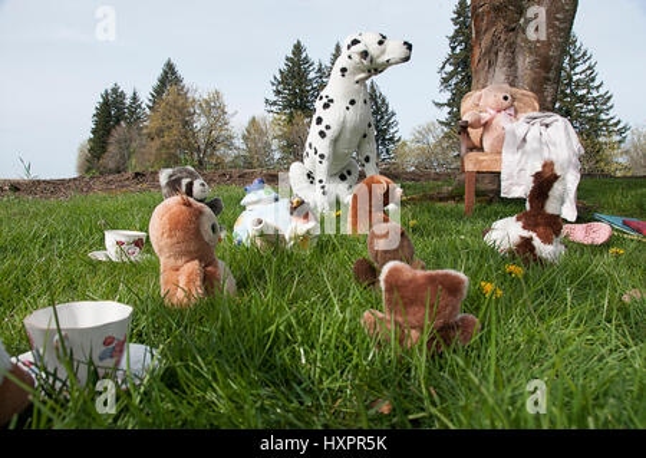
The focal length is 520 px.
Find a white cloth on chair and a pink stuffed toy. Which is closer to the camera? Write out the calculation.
White cloth on chair: at (540, 150), depth ≈ 189.7 cm
Pink stuffed toy: at (491, 115), depth ≈ 250.9 cm
Depths: 189.7 < 250.9
Closer to the camera: white cloth on chair
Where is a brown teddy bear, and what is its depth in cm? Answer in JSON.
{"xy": [415, 303], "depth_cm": 82.5}
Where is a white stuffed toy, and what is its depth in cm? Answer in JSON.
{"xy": [345, 122], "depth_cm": 196.7}
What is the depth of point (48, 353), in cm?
77.3
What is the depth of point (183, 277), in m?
1.048
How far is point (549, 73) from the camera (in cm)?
308.8
